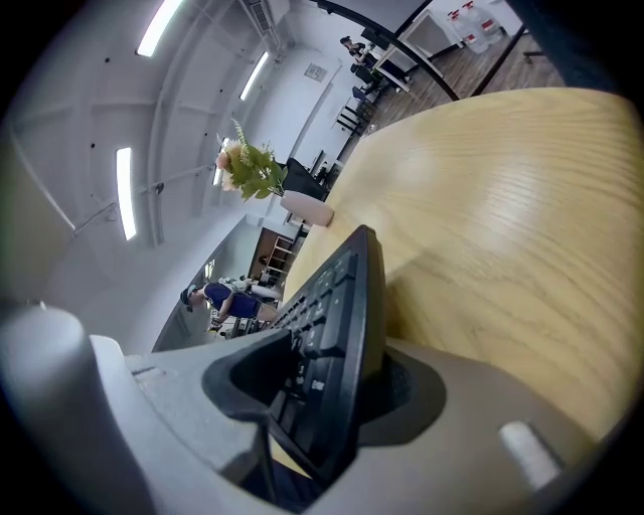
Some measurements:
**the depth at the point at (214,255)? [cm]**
379.1 centimeters

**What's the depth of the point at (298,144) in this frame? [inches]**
158.6 inches

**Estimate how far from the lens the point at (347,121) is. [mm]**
3502 millimeters

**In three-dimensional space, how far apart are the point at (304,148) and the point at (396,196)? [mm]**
5218 millimeters

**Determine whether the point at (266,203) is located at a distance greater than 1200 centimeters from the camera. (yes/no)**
no

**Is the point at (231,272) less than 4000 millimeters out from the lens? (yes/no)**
no

